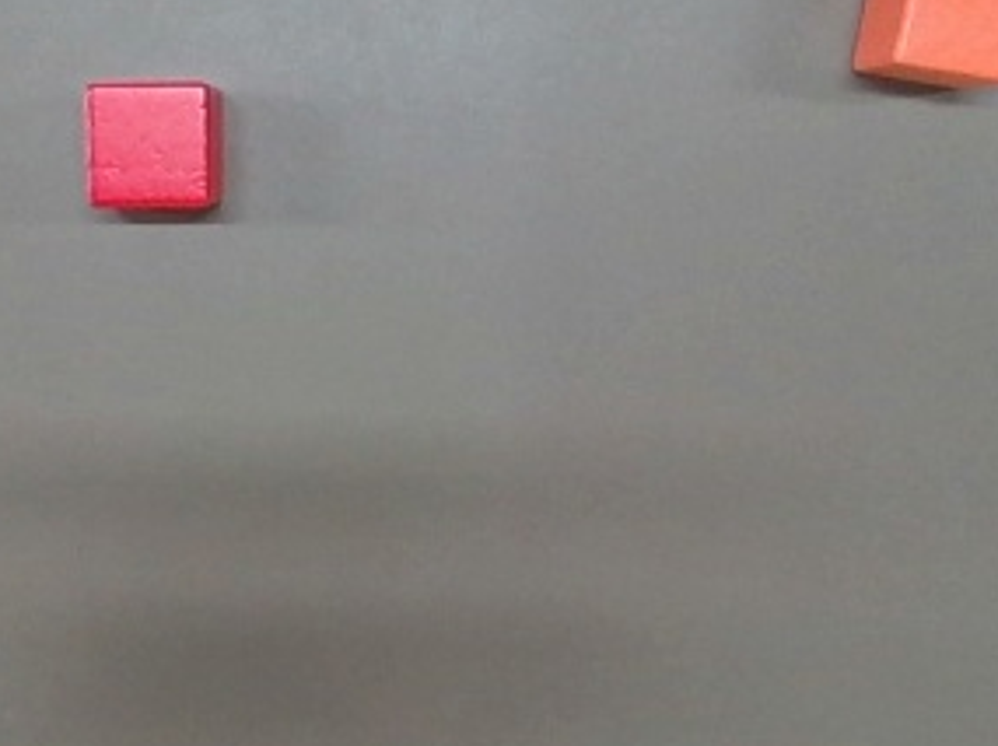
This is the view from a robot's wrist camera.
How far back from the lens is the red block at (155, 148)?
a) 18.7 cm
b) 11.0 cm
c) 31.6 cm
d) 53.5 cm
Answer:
d)
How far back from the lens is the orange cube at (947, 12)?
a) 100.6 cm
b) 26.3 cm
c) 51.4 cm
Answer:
c)
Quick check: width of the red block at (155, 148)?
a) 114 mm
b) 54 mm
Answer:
b)
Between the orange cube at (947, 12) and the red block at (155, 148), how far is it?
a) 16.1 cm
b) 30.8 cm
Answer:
b)
